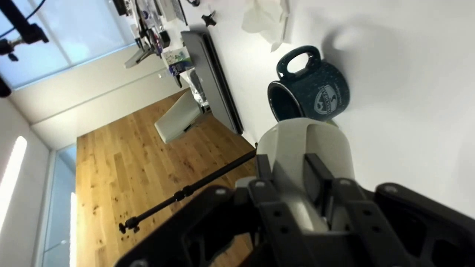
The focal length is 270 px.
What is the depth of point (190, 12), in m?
0.903
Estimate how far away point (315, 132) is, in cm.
18.7
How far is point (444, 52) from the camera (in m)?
0.274
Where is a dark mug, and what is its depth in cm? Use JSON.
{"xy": [309, 94], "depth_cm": 39.8}
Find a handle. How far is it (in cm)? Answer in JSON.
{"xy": [309, 49], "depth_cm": 41.5}
